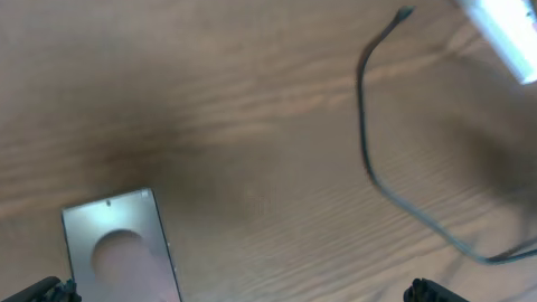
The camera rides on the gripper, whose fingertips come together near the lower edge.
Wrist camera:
If the gripper were to line up with the phone at (124,283), would it shift left or right?
a: right b: left
b
What's the forward offset of the phone at (124,283) from the fingertips along the tool axis?
a: 15 cm b: 24 cm
a
